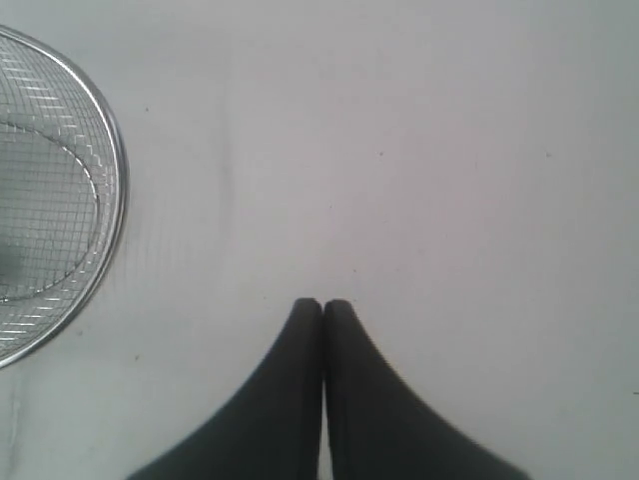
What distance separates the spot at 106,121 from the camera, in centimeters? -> Approx. 27.0 cm
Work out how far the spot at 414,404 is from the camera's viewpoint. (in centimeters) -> Approx. 7.5 cm
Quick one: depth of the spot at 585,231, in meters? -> Approx. 0.305 m
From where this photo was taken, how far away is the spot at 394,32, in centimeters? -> Approx. 33.5 cm
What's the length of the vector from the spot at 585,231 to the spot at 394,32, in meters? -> Approx. 0.177 m
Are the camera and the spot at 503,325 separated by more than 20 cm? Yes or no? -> Yes
